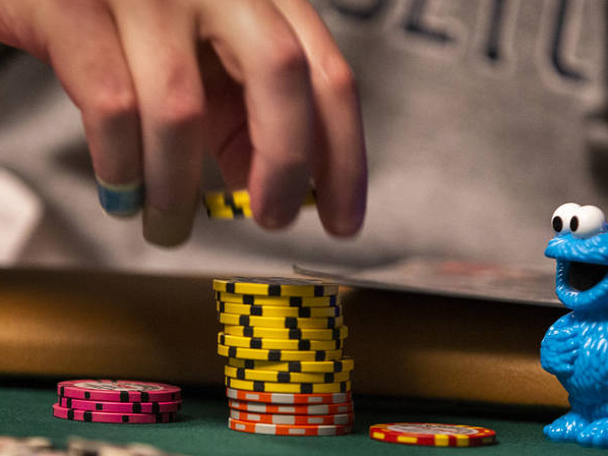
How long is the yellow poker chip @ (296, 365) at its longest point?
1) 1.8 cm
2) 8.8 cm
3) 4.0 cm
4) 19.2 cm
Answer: 3)
